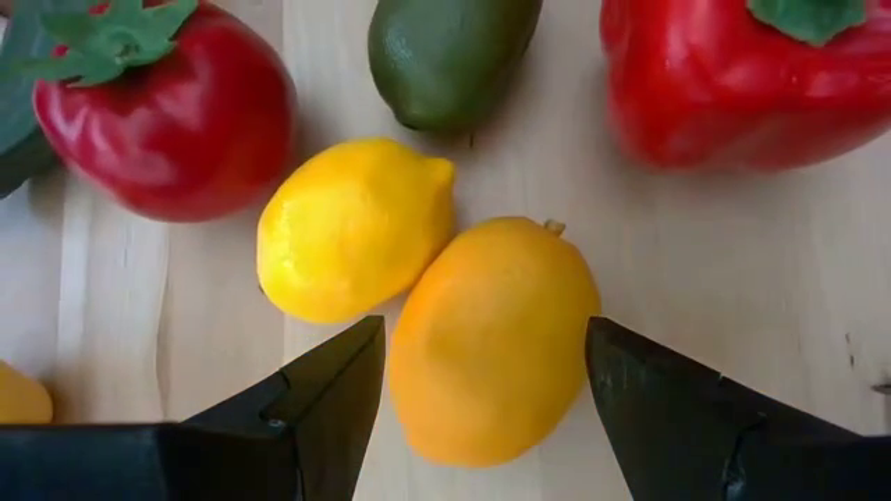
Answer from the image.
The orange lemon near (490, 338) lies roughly 0.4 cm from the fingertips.
